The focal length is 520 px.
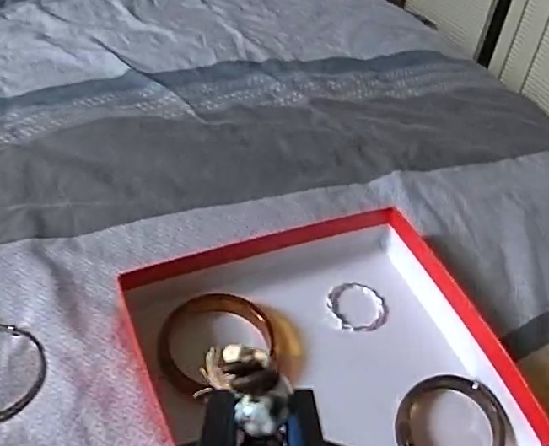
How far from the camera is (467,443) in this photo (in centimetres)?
28.8

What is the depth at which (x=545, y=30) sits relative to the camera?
126.7cm

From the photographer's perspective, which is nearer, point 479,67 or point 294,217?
point 294,217

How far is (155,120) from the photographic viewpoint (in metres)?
0.49

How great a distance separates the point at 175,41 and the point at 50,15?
0.746ft

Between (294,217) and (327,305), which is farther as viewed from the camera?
(294,217)

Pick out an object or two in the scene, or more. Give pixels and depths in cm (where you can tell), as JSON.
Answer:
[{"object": "small twisted silver ring", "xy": [357, 306]}, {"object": "striped bedspread", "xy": [18, 106], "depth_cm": 49.6}, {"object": "amber bangle", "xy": [222, 340]}, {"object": "dark metal bangle", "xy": [452, 429]}]

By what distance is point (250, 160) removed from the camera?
1.509 ft

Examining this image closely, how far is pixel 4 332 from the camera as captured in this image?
0.30 metres

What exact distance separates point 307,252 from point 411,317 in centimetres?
8.7

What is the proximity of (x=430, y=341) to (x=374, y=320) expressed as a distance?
0.04 metres

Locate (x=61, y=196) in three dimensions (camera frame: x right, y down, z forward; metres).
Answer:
(-0.172, -0.023, 0.396)

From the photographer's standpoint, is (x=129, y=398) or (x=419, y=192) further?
(x=419, y=192)

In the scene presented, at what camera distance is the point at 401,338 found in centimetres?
34.0

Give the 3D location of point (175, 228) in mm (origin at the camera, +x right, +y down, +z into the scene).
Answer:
(-74, 4, 383)

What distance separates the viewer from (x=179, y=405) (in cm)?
28.0

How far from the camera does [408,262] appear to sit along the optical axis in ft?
1.21

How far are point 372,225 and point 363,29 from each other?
50.9cm
